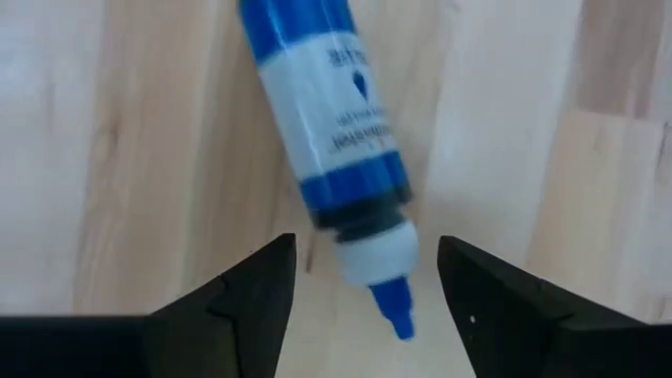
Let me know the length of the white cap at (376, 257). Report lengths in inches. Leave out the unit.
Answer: 0.9
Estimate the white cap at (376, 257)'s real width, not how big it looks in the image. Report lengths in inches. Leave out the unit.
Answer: 0.6
